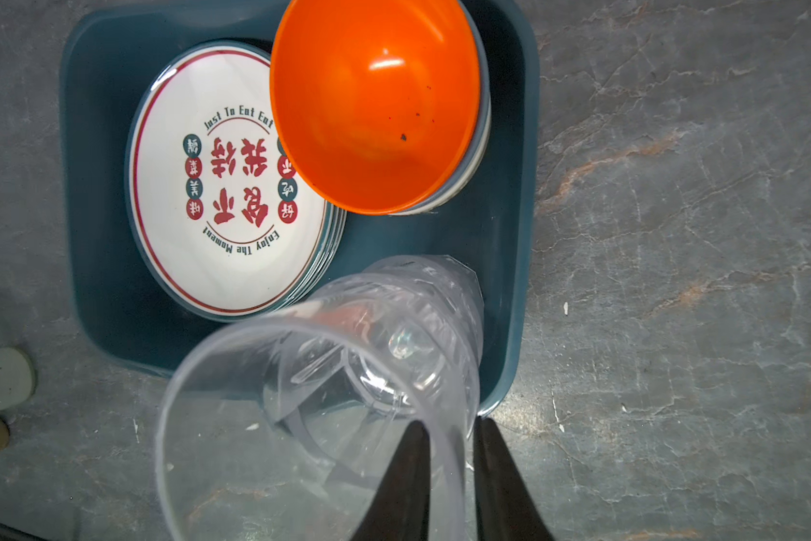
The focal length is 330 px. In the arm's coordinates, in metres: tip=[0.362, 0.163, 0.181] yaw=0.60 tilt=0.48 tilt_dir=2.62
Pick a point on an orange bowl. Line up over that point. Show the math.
Orange bowl: pixel (374, 70)
Going straight down, the gripper lands at: (445, 433)
Offset right in the image ~ -0.059 m
Offset up in the image ~ 0.140 m
Image right, in the arm's axes = (cos(yaw), sin(yaw)) = (cos(0.60), sin(0.60)) = (0.825, 0.565)
Image up, in the arm's axes = (-sin(yaw), cos(yaw)) = (-0.565, 0.825)
Move = offset right * image right + offset up * image up = -0.059 * (0.825, 0.565) + 0.140 * (-0.565, 0.825) = (-0.128, 0.082) m
Goal = tip + move = (0.362, 0.163) + (-0.128, 0.082) = (0.234, 0.245) m
Distance to move = sqrt((-0.128)**2 + 0.082**2) = 0.152 m
Lined up before moving (within 0.02 m)? 0.152 >= 0.02, so no
